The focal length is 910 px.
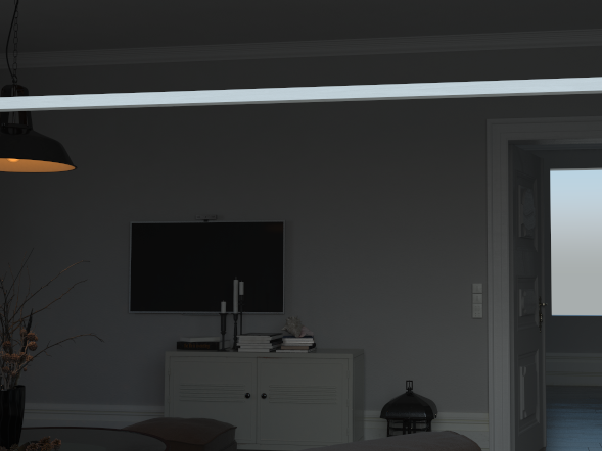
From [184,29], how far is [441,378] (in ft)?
8.86

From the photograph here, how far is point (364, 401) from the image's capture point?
18.9 feet

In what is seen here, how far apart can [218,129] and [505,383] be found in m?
2.50

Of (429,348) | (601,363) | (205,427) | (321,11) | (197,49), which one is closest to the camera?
(205,427)

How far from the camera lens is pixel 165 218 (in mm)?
6157

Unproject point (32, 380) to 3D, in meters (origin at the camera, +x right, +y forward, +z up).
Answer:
(-1.81, 6.32, -1.05)

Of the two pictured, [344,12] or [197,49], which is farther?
[197,49]

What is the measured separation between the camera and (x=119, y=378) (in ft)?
20.3

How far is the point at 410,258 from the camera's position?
5.74m

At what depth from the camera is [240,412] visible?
5.42 metres

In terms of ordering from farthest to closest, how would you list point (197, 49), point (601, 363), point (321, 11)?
point (601, 363)
point (197, 49)
point (321, 11)

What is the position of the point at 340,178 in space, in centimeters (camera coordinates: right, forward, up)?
(26, 588, 31)

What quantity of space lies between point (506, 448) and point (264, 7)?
3.03 m

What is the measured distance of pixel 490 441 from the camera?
217 inches

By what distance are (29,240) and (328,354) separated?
2373 mm

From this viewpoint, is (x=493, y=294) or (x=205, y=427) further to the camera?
(x=493, y=294)

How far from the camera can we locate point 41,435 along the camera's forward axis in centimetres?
423

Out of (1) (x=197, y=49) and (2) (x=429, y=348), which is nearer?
(2) (x=429, y=348)

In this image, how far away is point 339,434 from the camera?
5263 mm

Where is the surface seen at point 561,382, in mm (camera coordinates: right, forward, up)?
(2896, 9875, -1748)

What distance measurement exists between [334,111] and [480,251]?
1317mm

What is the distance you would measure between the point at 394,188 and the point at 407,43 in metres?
0.94

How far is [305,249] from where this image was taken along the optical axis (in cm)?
591
